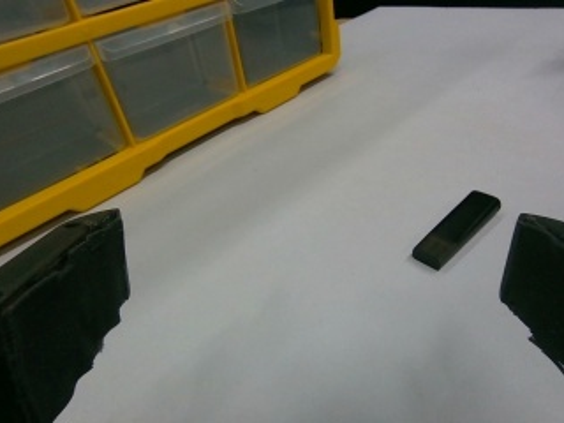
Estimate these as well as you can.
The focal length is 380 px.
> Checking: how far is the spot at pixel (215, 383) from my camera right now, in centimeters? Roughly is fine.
16cm.
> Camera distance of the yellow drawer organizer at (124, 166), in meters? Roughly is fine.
0.30m.
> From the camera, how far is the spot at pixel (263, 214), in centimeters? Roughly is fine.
25cm.
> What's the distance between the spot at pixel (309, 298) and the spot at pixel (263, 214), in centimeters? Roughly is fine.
8cm.
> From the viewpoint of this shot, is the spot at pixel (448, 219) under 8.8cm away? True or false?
False.
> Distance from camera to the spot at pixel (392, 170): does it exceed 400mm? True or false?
False.
